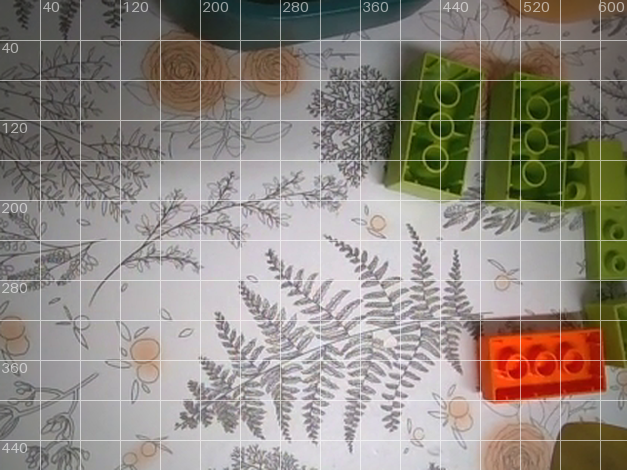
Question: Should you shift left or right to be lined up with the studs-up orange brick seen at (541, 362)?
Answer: right

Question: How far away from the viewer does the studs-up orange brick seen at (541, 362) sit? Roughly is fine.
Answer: ~29 centimetres

